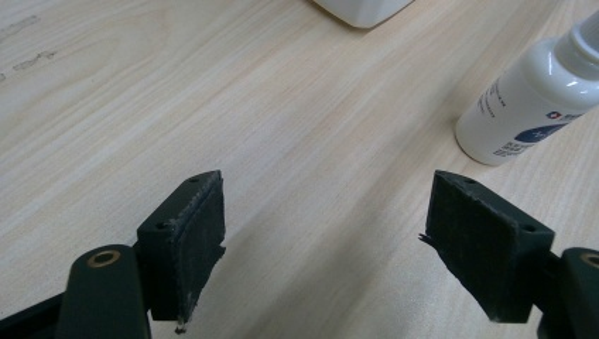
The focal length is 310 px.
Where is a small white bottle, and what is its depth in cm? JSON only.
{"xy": [527, 103], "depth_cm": 11.1}
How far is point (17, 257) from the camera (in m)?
0.108
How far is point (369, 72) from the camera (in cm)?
16.3
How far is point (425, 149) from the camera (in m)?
0.146
